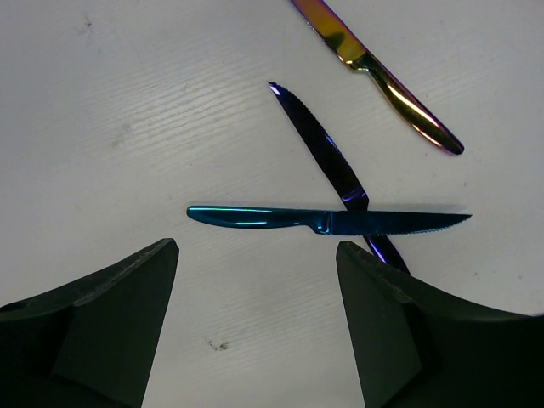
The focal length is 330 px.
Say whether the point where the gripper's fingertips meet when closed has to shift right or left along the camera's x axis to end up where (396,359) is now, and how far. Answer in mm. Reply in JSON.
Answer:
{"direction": "right", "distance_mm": 38}

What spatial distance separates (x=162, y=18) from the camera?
246mm

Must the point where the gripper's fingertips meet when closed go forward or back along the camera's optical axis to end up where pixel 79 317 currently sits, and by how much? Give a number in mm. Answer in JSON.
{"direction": "back", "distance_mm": 75}

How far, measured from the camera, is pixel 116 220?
264 mm

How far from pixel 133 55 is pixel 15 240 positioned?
0.178 meters

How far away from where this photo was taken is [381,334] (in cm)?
9.4

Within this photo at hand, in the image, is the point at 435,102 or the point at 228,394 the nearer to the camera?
the point at 435,102

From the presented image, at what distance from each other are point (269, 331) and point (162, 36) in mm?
245

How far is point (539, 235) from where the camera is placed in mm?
257

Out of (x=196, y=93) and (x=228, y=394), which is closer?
(x=196, y=93)

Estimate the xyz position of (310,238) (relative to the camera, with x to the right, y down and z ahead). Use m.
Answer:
(0.033, 0.023, 0.262)

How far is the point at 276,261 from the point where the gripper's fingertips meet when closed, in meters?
0.118

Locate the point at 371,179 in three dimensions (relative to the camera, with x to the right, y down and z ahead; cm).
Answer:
(7.9, -2.3, 25.6)

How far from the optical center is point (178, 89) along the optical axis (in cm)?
25.2

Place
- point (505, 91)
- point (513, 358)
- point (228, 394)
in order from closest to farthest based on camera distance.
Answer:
point (513, 358) → point (505, 91) → point (228, 394)

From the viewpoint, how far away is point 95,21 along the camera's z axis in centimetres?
24.8

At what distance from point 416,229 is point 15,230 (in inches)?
12.61

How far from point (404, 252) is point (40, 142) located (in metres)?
0.300

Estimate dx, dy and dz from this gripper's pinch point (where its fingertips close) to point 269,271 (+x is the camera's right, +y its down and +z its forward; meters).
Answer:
(0.007, 0.033, 0.116)

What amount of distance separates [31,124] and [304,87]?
0.704 ft

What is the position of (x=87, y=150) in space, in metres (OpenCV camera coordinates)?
(-0.142, -0.046, 0.259)

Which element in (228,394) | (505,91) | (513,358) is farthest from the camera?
(228,394)

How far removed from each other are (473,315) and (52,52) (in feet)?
1.021

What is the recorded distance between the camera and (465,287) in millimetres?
263

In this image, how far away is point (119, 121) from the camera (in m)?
0.255

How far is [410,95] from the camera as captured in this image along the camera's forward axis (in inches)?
9.73
